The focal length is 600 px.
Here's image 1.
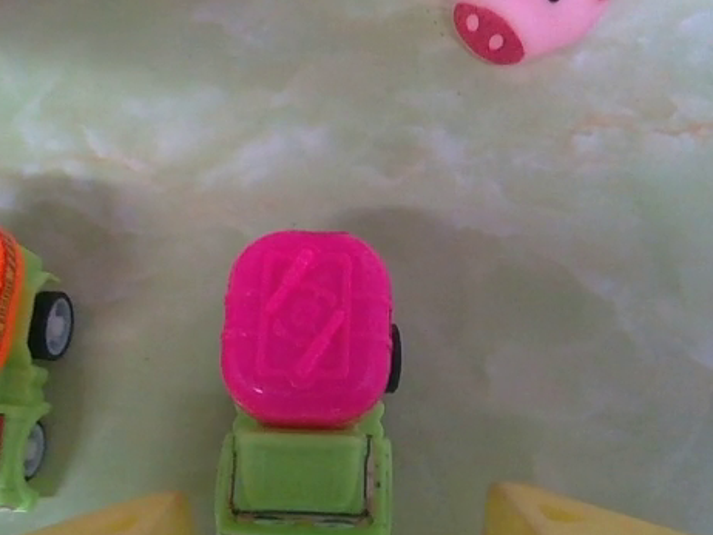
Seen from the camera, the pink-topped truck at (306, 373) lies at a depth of 3 inches.
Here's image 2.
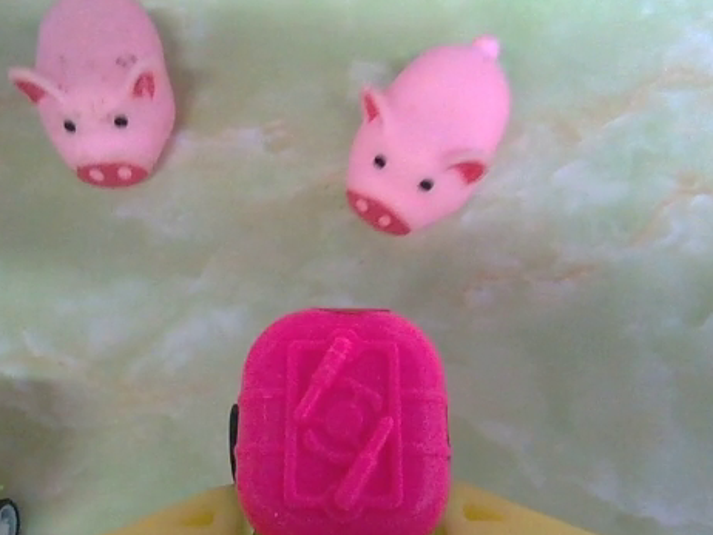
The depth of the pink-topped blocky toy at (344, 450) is 3 inches.
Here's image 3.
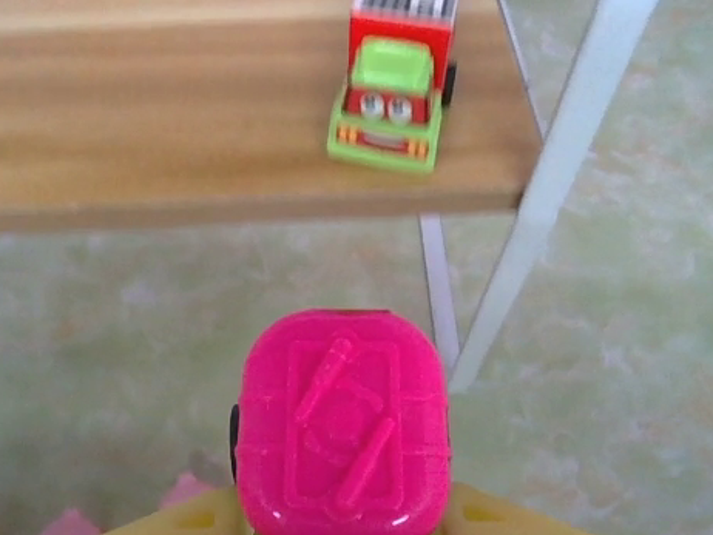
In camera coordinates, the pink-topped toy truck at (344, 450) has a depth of 3 inches.
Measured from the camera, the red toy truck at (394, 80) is 6 inches away.
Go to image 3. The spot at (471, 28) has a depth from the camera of 8 inches.
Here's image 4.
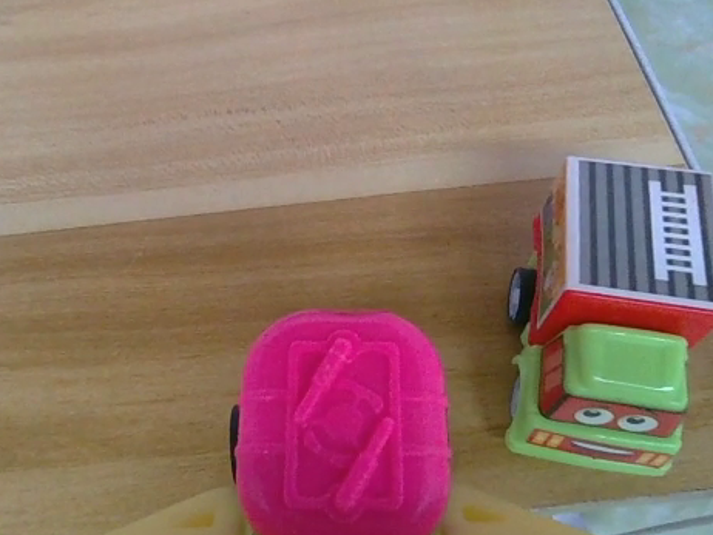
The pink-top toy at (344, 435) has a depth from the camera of 3 inches.
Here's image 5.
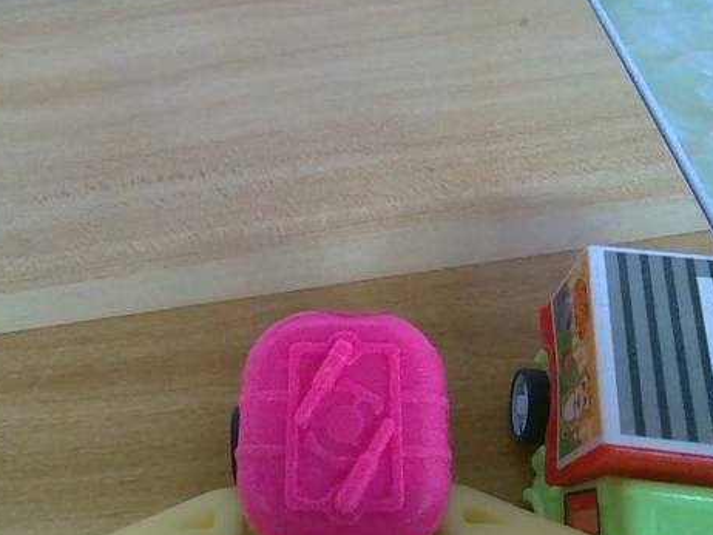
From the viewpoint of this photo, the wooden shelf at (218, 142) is 6 inches away.
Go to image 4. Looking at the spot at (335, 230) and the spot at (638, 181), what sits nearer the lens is the spot at (638, 181).
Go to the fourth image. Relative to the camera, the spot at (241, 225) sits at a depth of 6 inches.
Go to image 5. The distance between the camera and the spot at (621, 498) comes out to 3 inches.
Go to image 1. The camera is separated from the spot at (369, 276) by 4 inches.
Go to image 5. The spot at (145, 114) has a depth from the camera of 6 inches.
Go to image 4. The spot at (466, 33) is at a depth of 7 inches.
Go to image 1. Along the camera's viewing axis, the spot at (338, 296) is 3 inches out.
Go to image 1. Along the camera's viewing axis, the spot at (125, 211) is 5 inches out.
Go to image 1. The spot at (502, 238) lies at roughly 5 inches from the camera.
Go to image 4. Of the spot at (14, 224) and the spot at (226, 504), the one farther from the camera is the spot at (14, 224).
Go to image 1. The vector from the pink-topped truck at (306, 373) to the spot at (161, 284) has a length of 2 inches.
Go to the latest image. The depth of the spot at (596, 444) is 3 inches.
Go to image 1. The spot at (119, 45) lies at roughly 5 inches from the camera.
